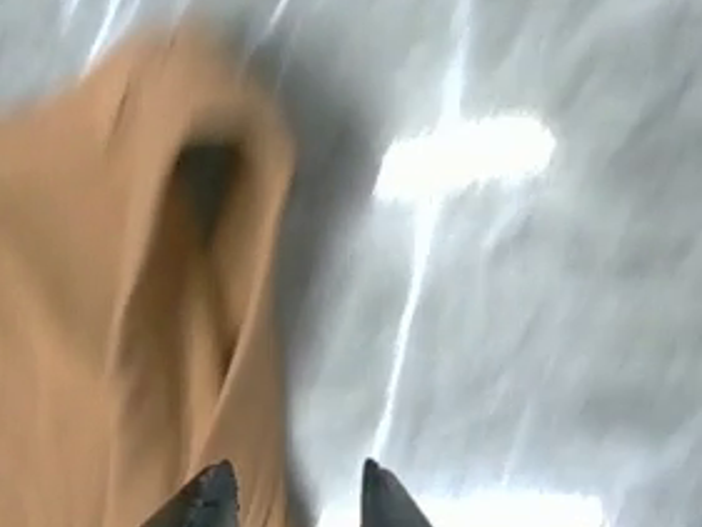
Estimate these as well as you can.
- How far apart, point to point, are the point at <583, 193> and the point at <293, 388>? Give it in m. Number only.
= 0.092
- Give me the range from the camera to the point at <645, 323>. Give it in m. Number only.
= 0.227
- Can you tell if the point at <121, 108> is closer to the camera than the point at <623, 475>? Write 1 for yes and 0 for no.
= 0
